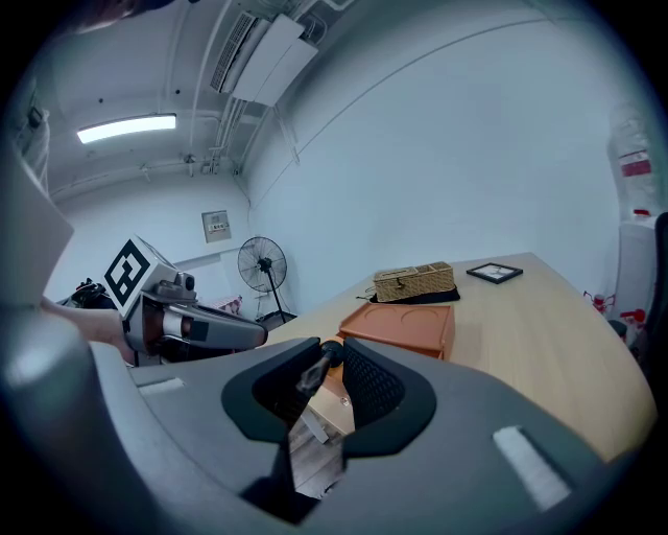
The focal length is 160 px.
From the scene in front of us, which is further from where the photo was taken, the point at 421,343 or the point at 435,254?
the point at 435,254

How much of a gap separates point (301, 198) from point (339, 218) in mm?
601

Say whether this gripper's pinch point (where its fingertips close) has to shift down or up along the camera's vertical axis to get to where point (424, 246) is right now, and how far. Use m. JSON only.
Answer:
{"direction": "up", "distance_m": 0.160}

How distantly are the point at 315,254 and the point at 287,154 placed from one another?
125.0cm

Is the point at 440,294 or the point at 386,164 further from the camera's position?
the point at 386,164

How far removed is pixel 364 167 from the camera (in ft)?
3.441

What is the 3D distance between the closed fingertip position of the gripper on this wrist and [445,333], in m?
0.236

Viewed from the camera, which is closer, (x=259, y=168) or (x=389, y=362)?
(x=389, y=362)

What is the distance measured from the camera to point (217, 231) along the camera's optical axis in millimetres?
2345

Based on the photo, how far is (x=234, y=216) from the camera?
2.556 meters

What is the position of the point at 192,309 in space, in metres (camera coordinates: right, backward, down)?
(-0.147, -0.125, 0.048)

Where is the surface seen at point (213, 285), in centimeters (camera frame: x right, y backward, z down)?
(-204.2, -223.0, 38.2)

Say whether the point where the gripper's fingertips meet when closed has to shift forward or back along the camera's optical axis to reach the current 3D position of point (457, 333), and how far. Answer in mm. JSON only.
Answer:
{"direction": "forward", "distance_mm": 190}

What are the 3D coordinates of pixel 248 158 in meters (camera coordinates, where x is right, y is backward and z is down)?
(-1.567, -2.324, -1.888)

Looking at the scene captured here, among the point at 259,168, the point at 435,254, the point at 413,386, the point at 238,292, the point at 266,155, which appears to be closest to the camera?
the point at 413,386

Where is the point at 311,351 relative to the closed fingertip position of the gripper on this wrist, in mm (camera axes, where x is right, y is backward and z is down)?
(-8, 17, 2)

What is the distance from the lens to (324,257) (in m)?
1.614

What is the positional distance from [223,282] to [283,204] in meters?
1.715

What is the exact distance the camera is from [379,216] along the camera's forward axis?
1.087 m

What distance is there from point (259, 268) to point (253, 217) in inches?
45.90

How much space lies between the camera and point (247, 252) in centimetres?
219.6

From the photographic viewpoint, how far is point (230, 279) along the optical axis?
7.945 feet

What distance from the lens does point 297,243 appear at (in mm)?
1884

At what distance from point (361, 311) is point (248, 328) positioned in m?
0.333

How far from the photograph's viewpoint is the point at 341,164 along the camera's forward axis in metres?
1.174

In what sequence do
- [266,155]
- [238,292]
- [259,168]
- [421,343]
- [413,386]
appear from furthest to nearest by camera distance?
[238,292] → [259,168] → [266,155] → [421,343] → [413,386]

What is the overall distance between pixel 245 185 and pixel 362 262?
2.844 metres
